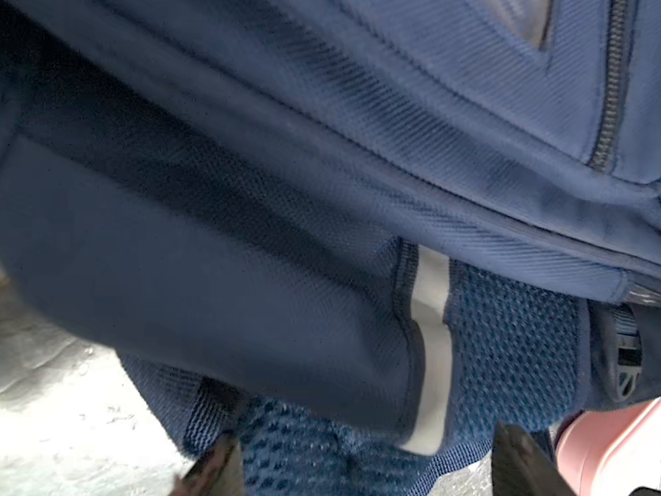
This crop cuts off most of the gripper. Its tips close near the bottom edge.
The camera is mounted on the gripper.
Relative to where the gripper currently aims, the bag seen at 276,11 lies 1 in left and 3 in up.
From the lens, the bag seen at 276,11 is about 3 in away.
